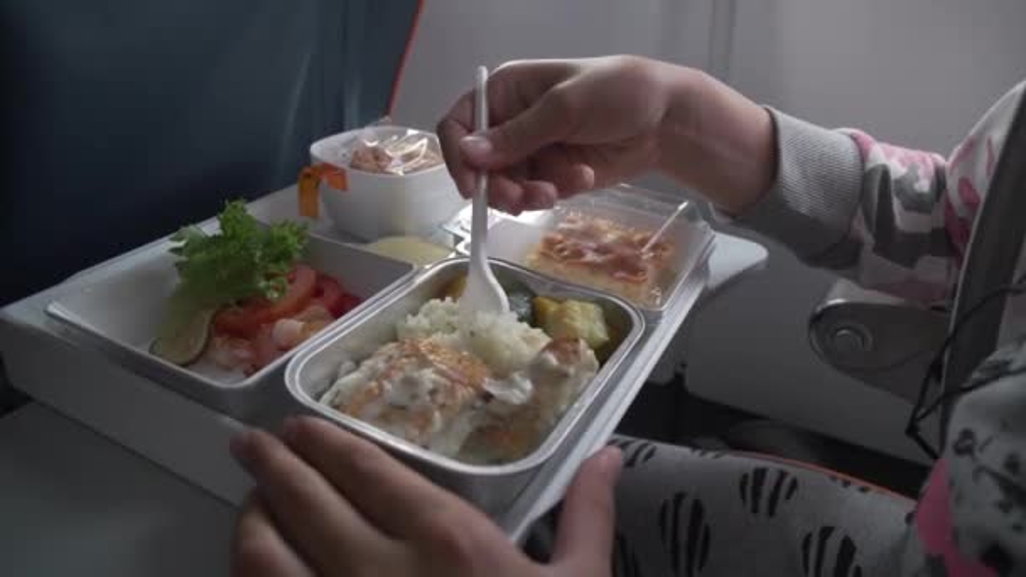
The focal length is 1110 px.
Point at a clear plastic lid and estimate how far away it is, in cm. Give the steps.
Pixel: (610, 243)
Endpoints: (463, 247), (707, 247)
Apparent span = 707 - 463 = 244 px
Actual span ≈ 14.1 cm
Distance from the camera = focal length × actual span / apparent span = 1110 × 14.1 / 244 = 64.1 cm
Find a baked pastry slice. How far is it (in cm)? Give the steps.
Pixel: (604, 257)
Endpoints: (539, 243), (664, 270)
Apparent span = √((664 - 539)² + (270 - 243)²) = 128 px
Actual span ≈ 7.1 cm
Distance from the camera = focal length × actual span / apparent span = 1110 × 7.1 / 128 = 61.6 cm
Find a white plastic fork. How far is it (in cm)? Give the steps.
Pixel: (480, 269)
Endpoints: (480, 66), (480, 309)
Apparent span = 309 - 66 = 243 px
Actual span ≈ 12.0 cm
Distance from the camera = focal length × actual span / apparent span = 1110 × 12.0 / 243 = 54.8 cm
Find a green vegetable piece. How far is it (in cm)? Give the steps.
Pixel: (237, 258)
Endpoints: (179, 272), (306, 242)
Apparent span = √((306 - 179)² + (272 - 242)²) = 130 px
Actual span ≈ 6.6 cm
Distance from the camera = focal length × actual span / apparent span = 1110 × 6.6 / 130 = 56.4 cm
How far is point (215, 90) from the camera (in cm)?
60.4
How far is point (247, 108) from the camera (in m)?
0.63
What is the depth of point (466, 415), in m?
0.45
